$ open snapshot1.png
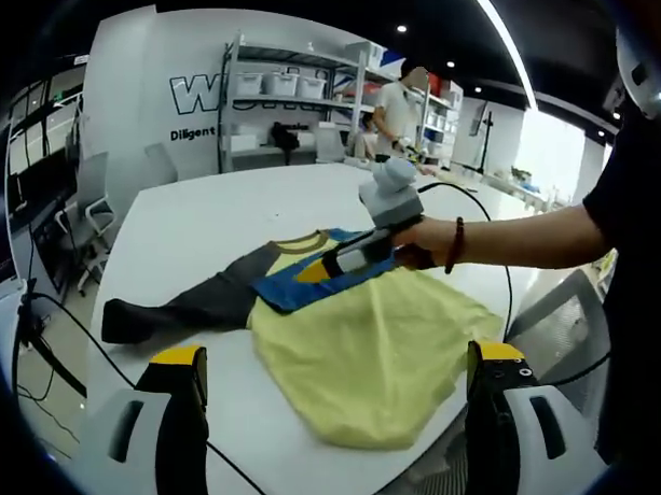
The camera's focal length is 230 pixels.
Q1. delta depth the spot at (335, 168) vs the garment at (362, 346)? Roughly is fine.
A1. Around 95 centimetres deeper.

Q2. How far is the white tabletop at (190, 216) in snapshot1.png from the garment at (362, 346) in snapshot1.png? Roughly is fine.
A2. Around 57 centimetres, point to point.

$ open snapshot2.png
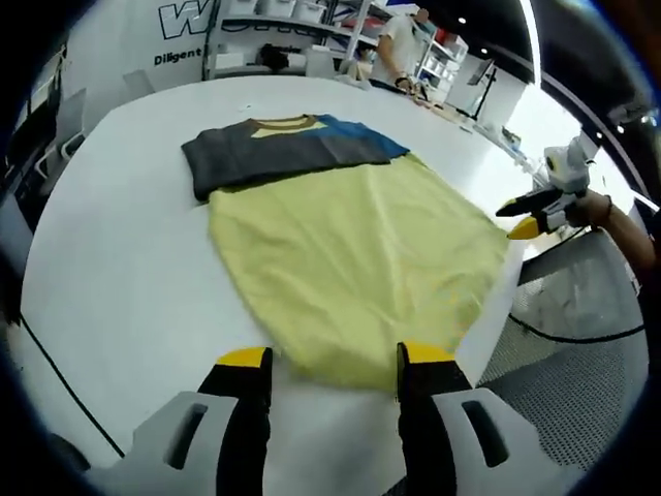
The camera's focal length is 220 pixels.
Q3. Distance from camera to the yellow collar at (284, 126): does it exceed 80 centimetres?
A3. no

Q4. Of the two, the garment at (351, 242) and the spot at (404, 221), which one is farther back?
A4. Probably the spot at (404, 221).

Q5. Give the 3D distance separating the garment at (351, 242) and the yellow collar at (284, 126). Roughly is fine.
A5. ~27 centimetres

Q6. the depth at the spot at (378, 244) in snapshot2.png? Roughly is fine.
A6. Its depth is about 20 centimetres.

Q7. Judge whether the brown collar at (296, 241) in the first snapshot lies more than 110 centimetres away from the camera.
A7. no

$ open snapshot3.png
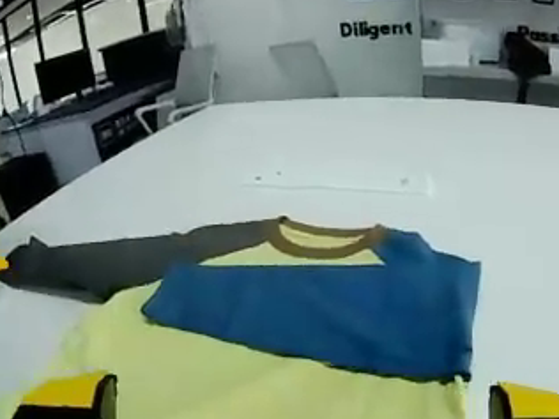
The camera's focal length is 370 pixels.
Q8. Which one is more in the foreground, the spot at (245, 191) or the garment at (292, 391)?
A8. The nearer one is the garment at (292, 391).

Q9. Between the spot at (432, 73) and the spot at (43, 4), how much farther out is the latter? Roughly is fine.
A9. About 176 centimetres further away.

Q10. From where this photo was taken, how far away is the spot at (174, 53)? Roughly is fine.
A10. The camera is 250 centimetres from the spot at (174, 53).

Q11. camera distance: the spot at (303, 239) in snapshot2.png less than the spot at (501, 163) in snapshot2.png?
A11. yes

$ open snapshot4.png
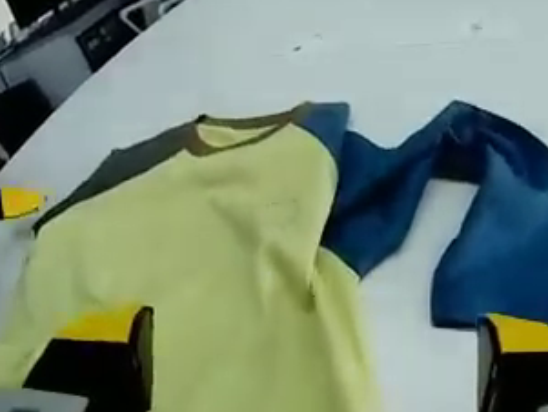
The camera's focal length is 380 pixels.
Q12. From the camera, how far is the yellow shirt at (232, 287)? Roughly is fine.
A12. The yellow shirt at (232, 287) sits about 24 centimetres away.

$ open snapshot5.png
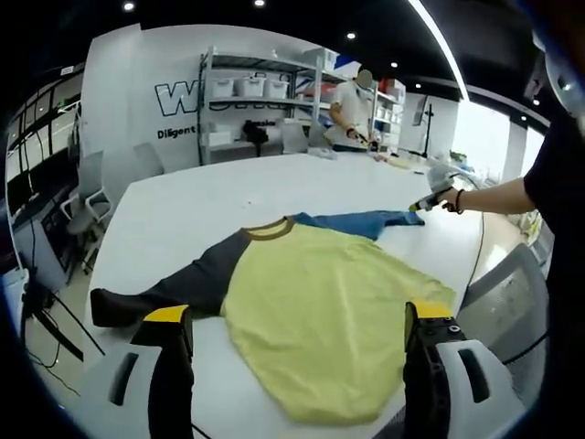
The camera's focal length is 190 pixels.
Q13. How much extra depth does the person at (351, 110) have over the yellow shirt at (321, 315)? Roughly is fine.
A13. About 123 centimetres further away.

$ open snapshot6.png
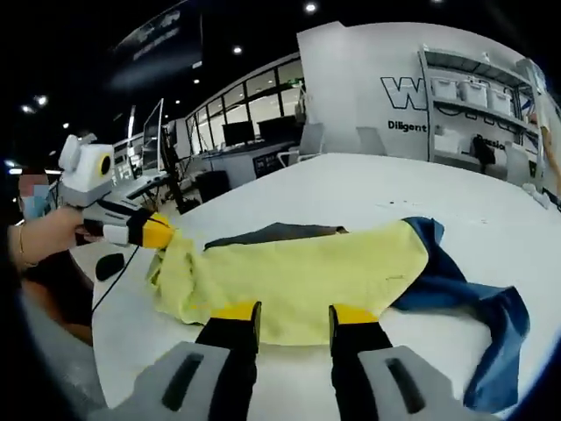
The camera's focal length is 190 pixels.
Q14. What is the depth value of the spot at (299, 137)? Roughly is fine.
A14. 246 centimetres.

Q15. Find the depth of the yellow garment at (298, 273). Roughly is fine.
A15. Maybe 20 centimetres.

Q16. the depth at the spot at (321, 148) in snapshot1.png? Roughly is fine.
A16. Roughly 216 centimetres.

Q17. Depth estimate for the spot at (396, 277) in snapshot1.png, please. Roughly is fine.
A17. It's 42 centimetres away.

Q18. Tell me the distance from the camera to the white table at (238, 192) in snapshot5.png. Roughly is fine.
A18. Close to 65 centimetres.

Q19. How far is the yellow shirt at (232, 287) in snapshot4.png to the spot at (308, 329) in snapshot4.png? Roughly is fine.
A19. Estimated: 6 centimetres.

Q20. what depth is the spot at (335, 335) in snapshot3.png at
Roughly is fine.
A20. Depth: 28 centimetres.

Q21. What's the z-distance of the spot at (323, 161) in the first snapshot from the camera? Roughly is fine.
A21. 214 centimetres.

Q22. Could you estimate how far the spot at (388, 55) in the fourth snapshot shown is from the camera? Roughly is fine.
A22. 39 centimetres.

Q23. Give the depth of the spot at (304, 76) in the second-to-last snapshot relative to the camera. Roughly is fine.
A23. It's about 270 centimetres away.

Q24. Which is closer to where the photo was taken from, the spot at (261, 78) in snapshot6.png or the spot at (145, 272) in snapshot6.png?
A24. The spot at (145, 272) in snapshot6.png, I think.

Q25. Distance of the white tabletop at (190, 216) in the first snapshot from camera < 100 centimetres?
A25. yes

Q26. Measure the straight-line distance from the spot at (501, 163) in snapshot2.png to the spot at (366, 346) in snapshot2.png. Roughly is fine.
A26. About 110 centimetres apart.

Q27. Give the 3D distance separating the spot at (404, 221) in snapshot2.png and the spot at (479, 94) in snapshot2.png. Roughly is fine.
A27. ~233 centimetres

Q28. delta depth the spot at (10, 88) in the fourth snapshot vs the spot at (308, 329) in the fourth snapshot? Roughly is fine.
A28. by 186 centimetres

